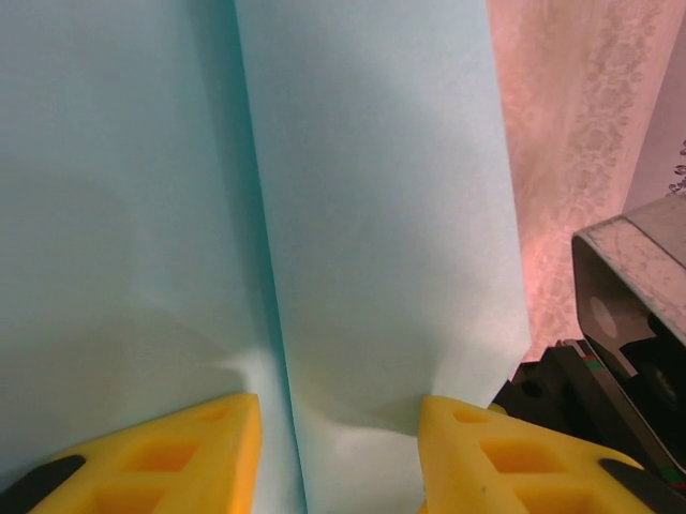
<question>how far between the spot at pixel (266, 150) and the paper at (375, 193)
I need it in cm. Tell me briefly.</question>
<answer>Best guess: 2.1 cm.</answer>
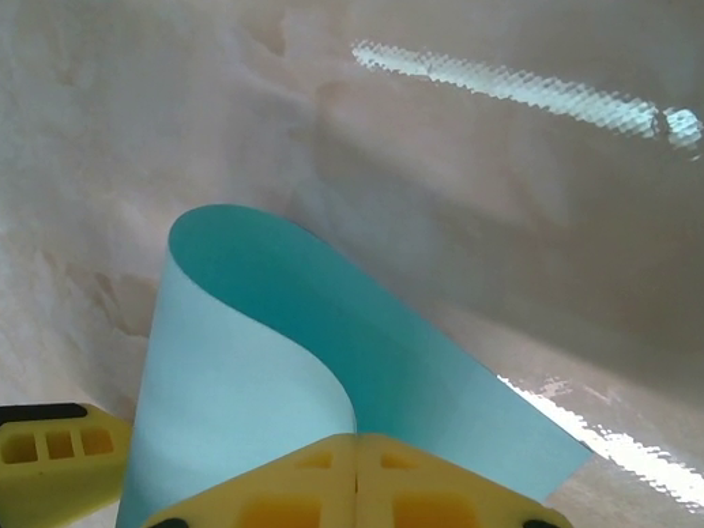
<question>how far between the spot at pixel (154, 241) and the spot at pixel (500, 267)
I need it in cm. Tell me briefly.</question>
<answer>Best guess: 10.8 cm.</answer>
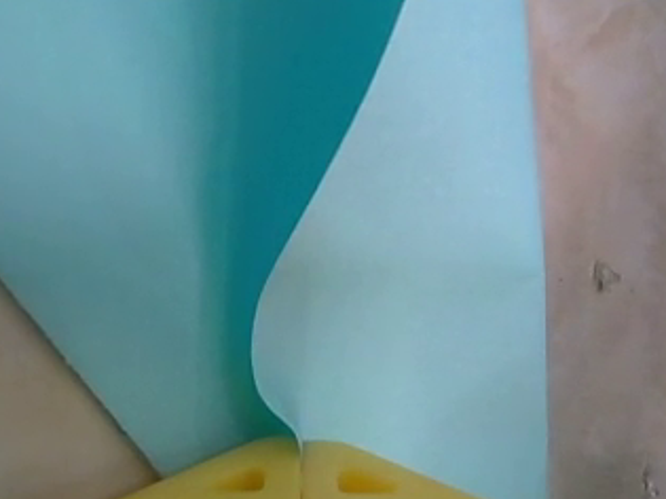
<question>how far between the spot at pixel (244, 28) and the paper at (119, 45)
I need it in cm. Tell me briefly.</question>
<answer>Best guess: 1.5 cm.</answer>
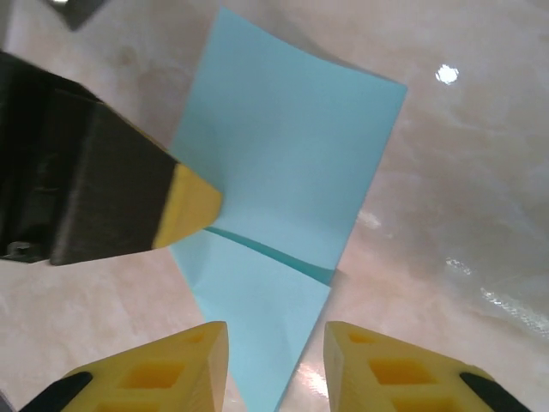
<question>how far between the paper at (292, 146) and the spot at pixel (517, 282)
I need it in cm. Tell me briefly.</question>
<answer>Best guess: 11.7 cm.</answer>
